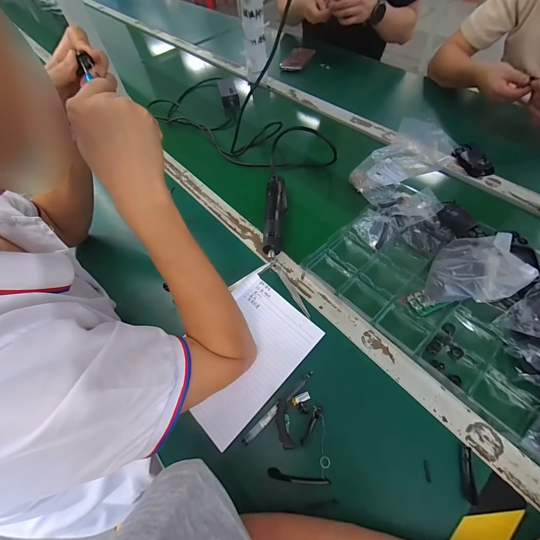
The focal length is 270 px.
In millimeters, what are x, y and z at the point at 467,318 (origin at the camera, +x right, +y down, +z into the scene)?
(305, 75, 416)

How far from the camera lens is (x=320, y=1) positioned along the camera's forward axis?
0.849m

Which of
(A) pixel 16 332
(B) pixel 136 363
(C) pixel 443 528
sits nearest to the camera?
(A) pixel 16 332

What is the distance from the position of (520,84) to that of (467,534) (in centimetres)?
81.9

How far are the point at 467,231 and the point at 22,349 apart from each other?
0.599 meters

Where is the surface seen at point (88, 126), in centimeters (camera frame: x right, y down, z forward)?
(-16.1, -12.8, 24.0)

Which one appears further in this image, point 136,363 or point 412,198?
point 412,198

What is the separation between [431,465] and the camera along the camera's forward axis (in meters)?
0.321

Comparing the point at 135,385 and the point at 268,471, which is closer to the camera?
the point at 135,385

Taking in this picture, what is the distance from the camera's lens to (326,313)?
437 millimetres

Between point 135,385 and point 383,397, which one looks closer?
point 135,385

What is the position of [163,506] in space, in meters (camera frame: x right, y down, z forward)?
(-0.076, 0.168, 0.192)

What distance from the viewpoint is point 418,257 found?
0.489 meters

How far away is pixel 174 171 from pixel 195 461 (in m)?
0.628

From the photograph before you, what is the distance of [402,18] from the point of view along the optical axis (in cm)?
88.9

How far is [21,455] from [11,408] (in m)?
0.028

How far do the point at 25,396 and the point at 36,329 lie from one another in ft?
0.148

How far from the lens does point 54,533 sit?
1.234 ft

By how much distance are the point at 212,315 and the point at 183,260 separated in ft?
0.227

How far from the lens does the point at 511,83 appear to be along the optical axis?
0.599m

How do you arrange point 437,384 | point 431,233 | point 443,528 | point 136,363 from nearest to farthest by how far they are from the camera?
1. point 136,363
2. point 443,528
3. point 437,384
4. point 431,233

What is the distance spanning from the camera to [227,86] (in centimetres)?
85.4

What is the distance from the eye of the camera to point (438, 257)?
438 mm
